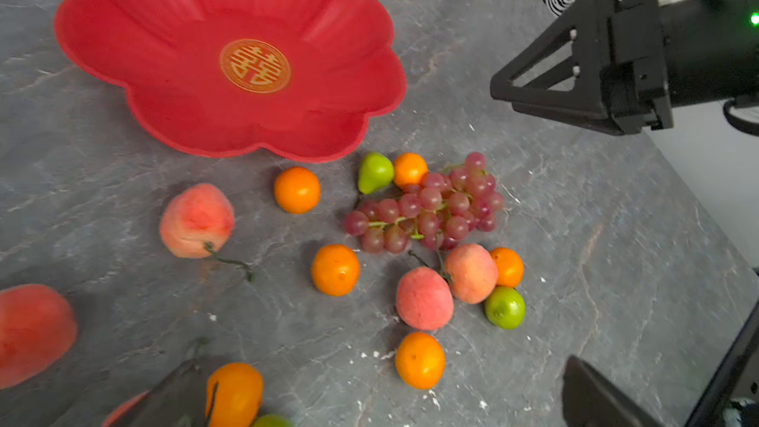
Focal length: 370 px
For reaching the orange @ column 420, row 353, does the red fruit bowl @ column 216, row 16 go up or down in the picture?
down
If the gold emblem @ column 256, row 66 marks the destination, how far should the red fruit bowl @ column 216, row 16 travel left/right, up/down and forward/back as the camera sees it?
right by 4.1 cm, down by 4.7 cm, back by 1.0 cm
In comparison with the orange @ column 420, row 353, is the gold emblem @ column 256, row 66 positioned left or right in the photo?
left
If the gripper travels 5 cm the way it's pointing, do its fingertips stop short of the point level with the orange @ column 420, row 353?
yes
